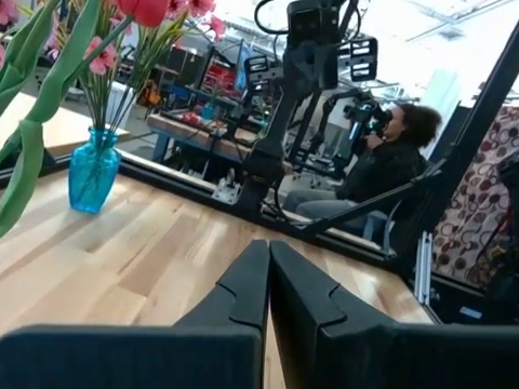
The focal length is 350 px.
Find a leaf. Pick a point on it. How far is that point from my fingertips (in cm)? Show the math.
Where the fingertips would meet: at (271, 258), depth ≈ 11.0 cm
Leaf: at (18, 190), depth ≈ 21.8 cm
Ahead = object depth - fingertip depth = 21.8 - 11.0 = 10.8 cm
Right of the fingertips ≈ -14.8 cm
Down from the fingertips ≈ -2.3 cm
Distance = sqrt(ahead^2 + right^2 + down^2) = sqrt(10.8^2 + (-14.8)^2 + (-2.3)^2) = 18.5 cm
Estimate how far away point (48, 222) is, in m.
0.48
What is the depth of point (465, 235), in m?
2.94
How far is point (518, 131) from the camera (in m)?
2.79
